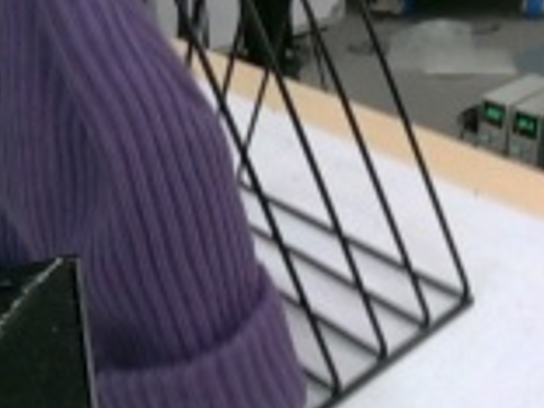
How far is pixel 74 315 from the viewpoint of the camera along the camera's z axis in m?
0.093

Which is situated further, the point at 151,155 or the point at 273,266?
the point at 273,266

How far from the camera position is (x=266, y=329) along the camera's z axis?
0.945ft

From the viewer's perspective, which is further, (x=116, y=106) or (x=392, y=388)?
(x=392, y=388)

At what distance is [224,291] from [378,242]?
18.0cm

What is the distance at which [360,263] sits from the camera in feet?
1.379

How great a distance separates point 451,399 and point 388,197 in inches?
7.19

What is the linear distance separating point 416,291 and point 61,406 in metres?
0.292

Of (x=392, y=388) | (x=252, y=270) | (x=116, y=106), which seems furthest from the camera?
(x=392, y=388)

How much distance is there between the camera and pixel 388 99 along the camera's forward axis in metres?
2.259

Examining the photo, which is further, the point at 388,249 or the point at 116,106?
the point at 388,249

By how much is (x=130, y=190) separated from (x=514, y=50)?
2.504 m

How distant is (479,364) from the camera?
0.343 meters

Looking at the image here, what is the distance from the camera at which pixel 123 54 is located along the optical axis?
25.6 cm

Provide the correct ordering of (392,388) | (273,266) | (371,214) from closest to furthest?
(392,388), (273,266), (371,214)

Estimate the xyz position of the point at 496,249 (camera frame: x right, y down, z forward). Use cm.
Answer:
(12.8, 2.6, 42.2)

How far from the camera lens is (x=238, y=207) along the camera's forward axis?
0.284 m

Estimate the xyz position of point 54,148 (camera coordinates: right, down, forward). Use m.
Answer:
(-0.075, -0.019, 0.269)

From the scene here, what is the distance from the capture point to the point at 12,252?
1.173 feet

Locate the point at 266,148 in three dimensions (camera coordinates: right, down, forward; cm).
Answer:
(-0.3, -3.9, 55.5)

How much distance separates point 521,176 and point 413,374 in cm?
24.1

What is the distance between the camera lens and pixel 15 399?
79 millimetres

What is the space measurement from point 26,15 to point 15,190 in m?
0.064
